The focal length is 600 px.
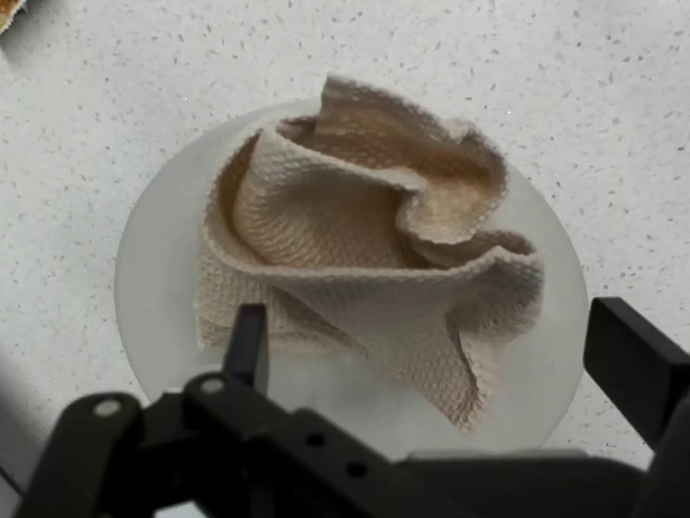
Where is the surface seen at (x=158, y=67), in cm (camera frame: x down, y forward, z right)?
(-10.3, 31.7, -10.0)

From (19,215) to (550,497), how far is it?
1.215ft

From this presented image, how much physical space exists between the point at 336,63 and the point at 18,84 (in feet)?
0.60

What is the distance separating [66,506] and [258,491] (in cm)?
2.9

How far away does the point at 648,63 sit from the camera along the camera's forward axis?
0.28 m

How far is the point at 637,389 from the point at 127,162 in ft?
0.96

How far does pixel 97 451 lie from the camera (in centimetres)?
9.4

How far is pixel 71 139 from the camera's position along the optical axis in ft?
1.12

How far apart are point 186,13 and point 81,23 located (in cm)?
6.1

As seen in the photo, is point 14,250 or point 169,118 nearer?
point 169,118

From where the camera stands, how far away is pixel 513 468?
0.316 ft

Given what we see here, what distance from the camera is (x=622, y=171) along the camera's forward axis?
12.03 inches

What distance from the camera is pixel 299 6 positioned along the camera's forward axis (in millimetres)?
296

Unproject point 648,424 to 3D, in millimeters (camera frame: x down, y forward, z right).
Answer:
(37, 136, 67)

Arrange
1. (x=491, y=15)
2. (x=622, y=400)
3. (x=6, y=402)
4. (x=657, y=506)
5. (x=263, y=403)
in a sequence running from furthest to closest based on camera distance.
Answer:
(x=6, y=402) → (x=491, y=15) → (x=622, y=400) → (x=263, y=403) → (x=657, y=506)

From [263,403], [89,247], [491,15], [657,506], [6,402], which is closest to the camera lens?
[657,506]

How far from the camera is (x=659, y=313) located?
13.06 inches

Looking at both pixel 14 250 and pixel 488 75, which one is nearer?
pixel 488 75

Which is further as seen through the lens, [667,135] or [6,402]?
[6,402]

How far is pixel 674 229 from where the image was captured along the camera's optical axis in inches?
12.33

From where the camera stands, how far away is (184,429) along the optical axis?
0.11 metres

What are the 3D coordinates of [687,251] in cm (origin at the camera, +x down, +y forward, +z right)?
(-0.4, 31.7, 17.6)

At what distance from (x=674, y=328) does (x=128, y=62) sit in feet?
1.08
